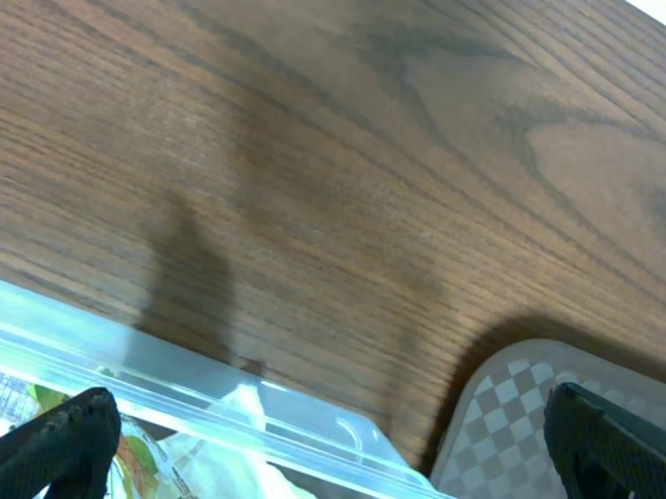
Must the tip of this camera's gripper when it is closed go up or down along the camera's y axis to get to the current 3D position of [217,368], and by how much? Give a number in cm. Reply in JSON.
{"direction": "down", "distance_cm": 2.6}

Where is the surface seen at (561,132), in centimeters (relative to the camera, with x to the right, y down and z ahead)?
(13.6, -7.0, 26.7)

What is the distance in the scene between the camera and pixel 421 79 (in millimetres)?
250

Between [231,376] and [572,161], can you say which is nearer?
[231,376]

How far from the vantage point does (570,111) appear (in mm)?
268

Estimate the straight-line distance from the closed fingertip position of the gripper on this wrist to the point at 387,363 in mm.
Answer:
160

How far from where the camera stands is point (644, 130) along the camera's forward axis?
0.278m

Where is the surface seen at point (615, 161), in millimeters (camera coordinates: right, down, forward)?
(173, -54, 274)

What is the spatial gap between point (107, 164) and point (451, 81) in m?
0.188

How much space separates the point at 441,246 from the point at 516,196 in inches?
2.16

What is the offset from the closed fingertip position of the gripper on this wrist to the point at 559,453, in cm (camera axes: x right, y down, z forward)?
(4.7, 0.7, -0.5)

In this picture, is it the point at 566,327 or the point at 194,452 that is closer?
the point at 194,452

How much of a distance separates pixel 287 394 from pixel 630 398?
21.1cm

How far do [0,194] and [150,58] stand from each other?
0.097 meters

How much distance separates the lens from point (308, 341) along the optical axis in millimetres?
241

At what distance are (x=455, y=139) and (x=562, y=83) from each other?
0.077 m

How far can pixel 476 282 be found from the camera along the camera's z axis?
25.8 cm

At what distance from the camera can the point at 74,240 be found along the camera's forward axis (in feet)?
0.717

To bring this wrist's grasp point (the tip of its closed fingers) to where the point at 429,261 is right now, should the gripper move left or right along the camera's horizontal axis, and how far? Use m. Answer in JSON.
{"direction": "right", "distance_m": 0.055}

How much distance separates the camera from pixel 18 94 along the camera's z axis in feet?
0.697

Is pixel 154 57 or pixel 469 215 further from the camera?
pixel 469 215

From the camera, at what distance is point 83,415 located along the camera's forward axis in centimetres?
8.3

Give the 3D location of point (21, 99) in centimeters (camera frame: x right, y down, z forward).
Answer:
(-14.9, -7.2, 21.3)

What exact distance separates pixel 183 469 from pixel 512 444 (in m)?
0.183

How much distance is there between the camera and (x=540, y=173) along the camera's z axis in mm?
265
